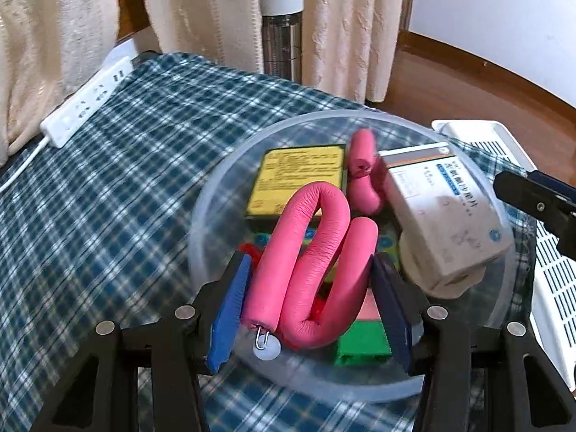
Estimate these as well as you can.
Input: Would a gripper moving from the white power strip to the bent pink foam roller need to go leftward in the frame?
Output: no
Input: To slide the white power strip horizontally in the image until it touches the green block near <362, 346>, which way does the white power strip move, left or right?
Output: right
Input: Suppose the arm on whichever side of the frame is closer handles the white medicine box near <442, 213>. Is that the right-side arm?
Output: yes
